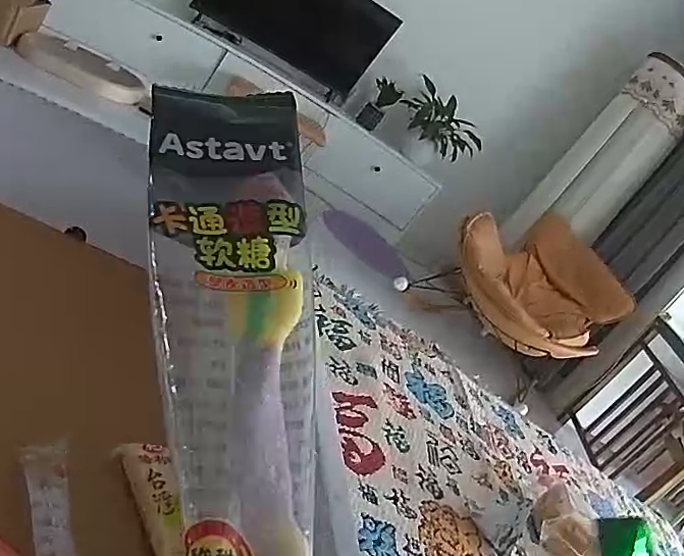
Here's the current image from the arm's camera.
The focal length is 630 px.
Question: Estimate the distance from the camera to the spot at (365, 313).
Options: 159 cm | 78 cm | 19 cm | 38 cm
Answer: 78 cm

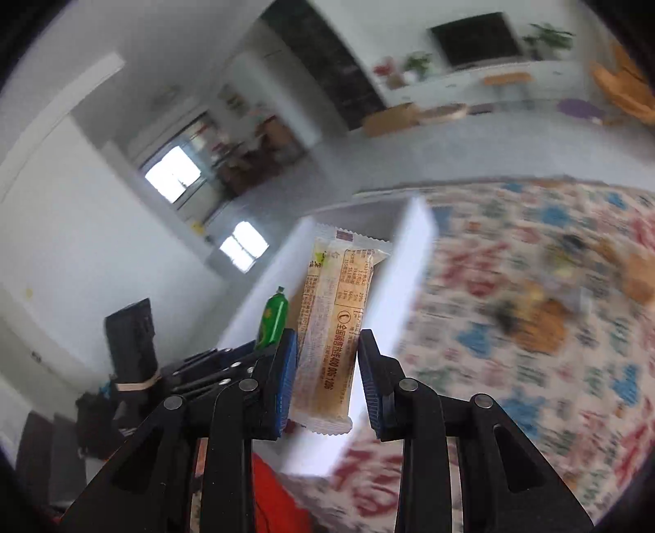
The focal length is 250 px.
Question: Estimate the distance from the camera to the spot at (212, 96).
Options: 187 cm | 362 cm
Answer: 362 cm

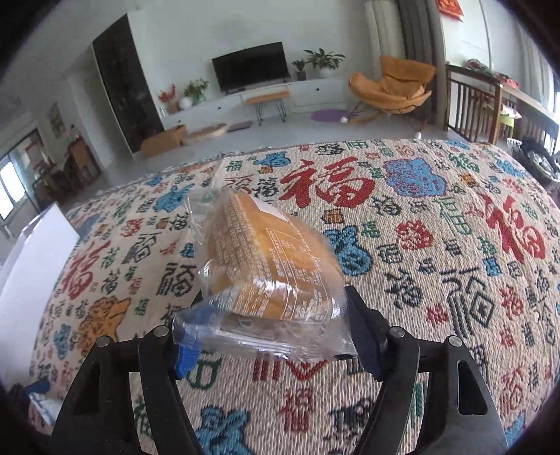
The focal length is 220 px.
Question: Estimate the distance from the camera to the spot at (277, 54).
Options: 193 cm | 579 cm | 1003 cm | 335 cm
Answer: 193 cm

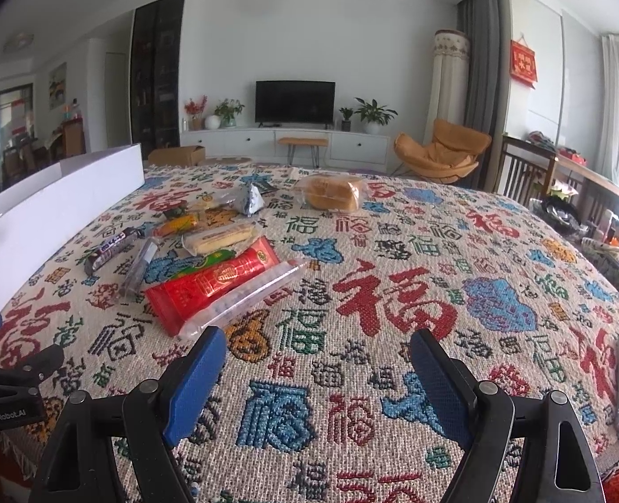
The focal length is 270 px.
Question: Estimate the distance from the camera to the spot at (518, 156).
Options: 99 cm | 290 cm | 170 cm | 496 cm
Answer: 170 cm

